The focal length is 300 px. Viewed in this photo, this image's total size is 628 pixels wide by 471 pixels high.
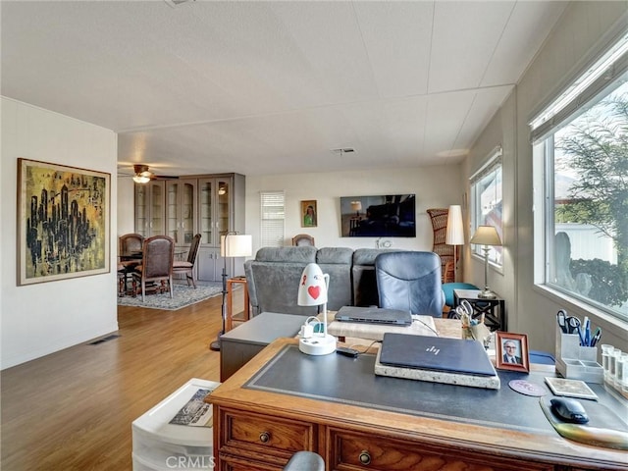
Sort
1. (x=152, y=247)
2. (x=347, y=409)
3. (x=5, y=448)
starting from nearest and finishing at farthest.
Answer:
(x=347, y=409) → (x=5, y=448) → (x=152, y=247)

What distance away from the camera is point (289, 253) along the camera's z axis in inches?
121

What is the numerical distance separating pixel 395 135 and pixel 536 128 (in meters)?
2.04

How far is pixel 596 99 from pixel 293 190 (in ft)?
18.8

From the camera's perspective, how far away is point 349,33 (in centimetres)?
179

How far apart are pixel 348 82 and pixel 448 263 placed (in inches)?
149

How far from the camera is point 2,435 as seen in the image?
178cm

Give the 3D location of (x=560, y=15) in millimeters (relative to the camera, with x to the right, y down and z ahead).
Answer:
(1326, -1184, 1630)

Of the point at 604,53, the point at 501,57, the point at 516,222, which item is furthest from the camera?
the point at 516,222

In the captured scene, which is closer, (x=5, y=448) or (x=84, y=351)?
(x=5, y=448)

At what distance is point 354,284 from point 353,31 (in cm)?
202

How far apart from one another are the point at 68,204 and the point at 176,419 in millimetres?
2844

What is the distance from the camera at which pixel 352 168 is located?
616 cm

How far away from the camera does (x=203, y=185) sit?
22.4 feet

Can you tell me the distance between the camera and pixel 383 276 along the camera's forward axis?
2473 millimetres

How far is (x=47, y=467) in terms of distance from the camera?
1.55 metres

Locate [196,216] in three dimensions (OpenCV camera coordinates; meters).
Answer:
(-2.63, -0.43, 6.80)

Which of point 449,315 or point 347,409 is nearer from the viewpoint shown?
point 347,409

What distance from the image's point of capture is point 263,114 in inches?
122

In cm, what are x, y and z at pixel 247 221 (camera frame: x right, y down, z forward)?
(-156, -33, 714)

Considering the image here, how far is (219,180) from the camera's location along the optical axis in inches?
264

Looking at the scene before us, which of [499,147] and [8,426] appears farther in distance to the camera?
[499,147]

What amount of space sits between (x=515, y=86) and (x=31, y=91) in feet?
13.1
